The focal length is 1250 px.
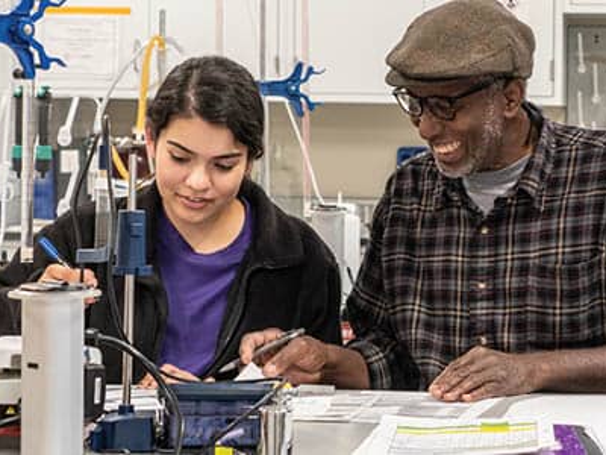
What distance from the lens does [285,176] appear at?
339 centimetres

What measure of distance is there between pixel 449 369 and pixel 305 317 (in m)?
0.48

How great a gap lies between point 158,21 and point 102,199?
9.33 ft

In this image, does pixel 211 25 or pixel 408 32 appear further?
pixel 211 25

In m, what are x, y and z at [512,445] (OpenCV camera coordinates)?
(0.22, 0.23, 1.32)

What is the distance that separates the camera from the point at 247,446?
129 cm

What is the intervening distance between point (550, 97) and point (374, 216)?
7.17ft

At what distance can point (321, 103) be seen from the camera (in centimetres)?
437

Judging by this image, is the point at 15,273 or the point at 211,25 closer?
the point at 15,273

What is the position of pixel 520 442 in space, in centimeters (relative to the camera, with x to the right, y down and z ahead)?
(23, 23, 134)

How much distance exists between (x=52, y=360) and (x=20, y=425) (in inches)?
3.9

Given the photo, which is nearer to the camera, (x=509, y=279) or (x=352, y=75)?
(x=509, y=279)

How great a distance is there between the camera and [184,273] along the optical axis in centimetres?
210

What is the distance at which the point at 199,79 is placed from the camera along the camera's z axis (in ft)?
6.83

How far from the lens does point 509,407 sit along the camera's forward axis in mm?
1611

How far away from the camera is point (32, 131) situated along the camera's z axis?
2.49 m

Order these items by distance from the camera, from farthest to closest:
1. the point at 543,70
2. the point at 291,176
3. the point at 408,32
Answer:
the point at 543,70, the point at 291,176, the point at 408,32

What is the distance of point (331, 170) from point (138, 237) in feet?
10.6

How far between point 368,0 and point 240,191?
2092mm

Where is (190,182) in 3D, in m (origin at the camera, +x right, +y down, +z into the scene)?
(-0.18, -0.07, 2.03)

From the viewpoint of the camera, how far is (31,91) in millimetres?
2065

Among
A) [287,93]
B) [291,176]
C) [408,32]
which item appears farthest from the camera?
[291,176]

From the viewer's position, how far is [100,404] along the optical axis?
1299mm
